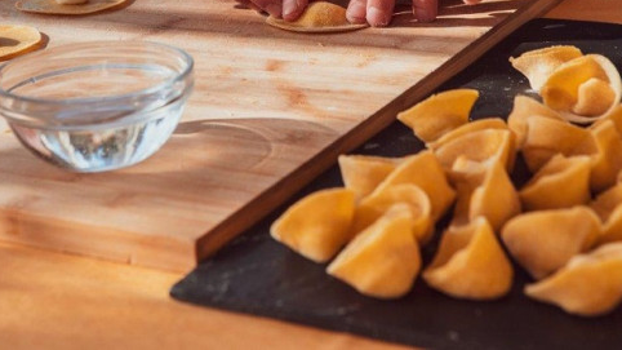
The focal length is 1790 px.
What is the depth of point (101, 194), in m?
1.05
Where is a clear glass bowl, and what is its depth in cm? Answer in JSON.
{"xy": [93, 101], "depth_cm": 102.0}
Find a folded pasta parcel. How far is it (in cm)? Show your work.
Position in the image: (554, 240)
Edges: (507, 249), (600, 224)
Size in the image = √((600 − 507)² + (249 − 224)²) = 96 px
True size ≈ 5.0 cm
Depth = focal length × true size ÷ size in the image = 1790 × 5.0 ÷ 96 = 93.2 cm
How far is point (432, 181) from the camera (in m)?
0.98
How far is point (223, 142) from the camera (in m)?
1.11
